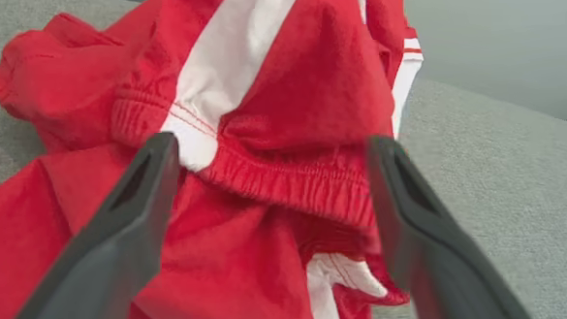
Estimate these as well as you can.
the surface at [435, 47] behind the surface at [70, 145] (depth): 0.615 meters
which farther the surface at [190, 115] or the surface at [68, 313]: The surface at [190, 115]
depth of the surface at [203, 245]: 0.154 meters
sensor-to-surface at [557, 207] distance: 0.388 meters
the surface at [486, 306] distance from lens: 0.069 meters
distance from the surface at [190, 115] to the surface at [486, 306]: 0.107 meters
